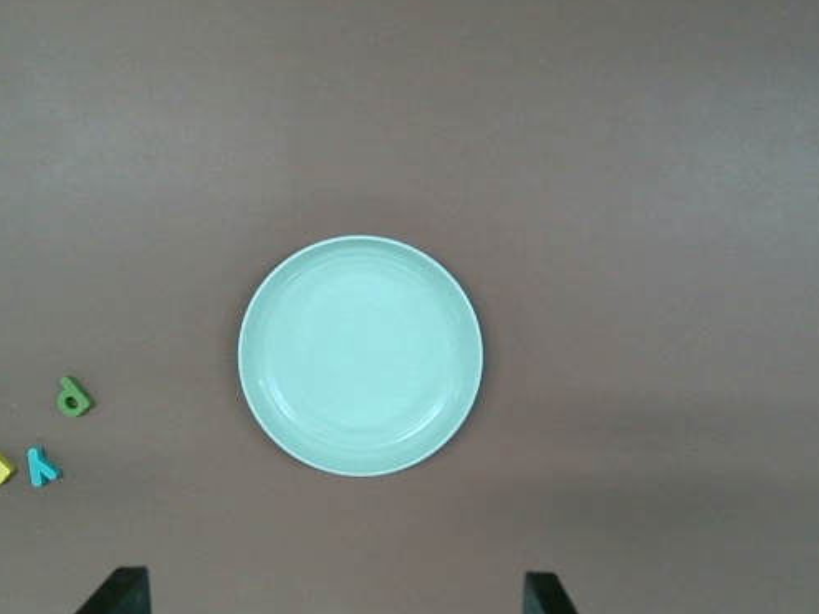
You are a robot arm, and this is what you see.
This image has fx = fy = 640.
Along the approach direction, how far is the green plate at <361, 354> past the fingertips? 377 millimeters or so.
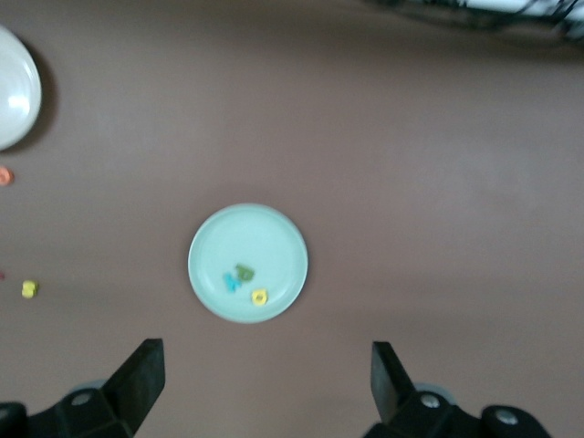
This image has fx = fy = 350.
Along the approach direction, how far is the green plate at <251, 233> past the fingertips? 439 millimeters or so.
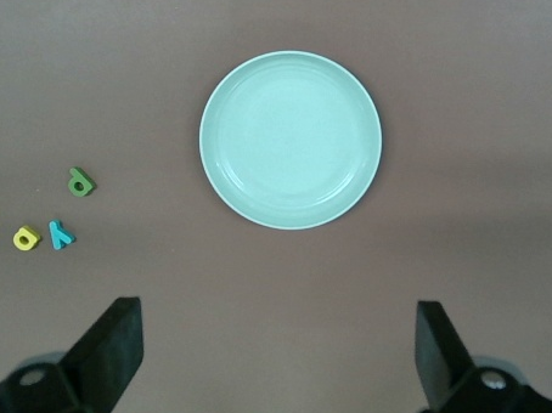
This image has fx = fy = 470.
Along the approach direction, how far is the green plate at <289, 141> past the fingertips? 370 millimeters or so.
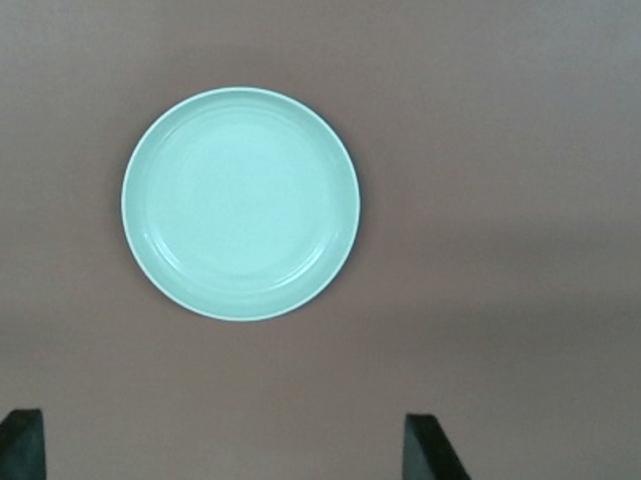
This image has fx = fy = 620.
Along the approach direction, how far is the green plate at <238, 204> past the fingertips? 372 millimeters or so.
